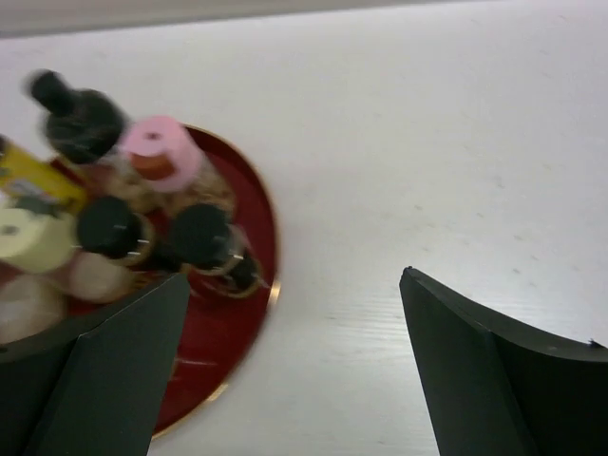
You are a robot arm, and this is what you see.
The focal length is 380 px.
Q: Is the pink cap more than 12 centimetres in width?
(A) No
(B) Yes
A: A
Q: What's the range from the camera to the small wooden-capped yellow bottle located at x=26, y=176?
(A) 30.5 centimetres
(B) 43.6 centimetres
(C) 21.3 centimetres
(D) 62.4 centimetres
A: A
